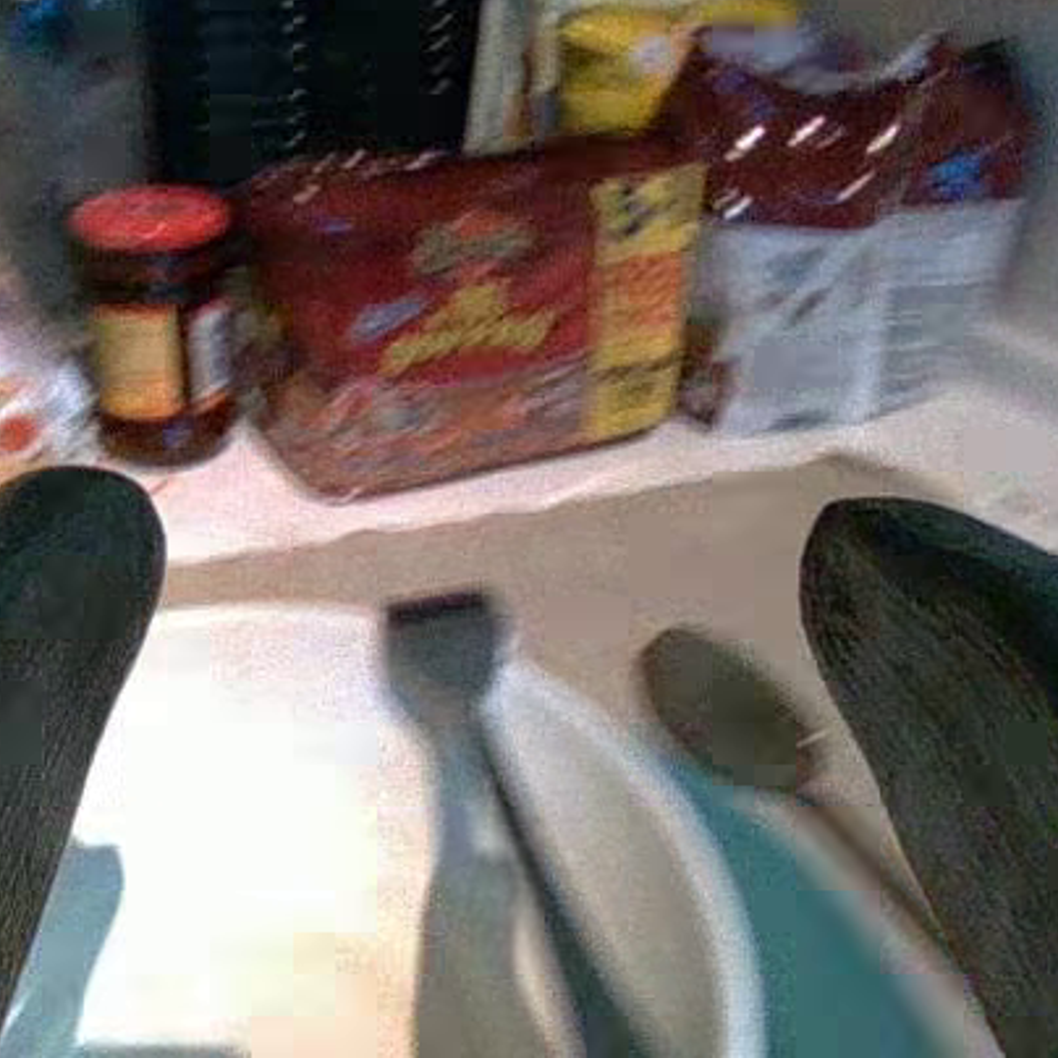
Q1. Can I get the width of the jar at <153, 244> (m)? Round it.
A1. 0.06 m

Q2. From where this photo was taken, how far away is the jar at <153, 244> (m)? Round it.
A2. 0.43 m

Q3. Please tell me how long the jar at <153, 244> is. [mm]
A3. 119 mm

